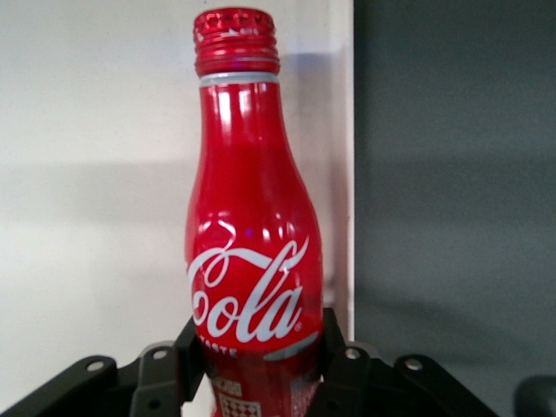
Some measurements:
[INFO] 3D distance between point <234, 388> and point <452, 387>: 0.07 metres.
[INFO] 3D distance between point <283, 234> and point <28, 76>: 0.17 metres.
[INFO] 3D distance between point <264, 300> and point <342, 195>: 0.08 metres.
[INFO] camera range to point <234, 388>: 0.11 metres.
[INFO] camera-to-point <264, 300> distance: 0.10 metres.
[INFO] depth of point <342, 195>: 0.16 metres.
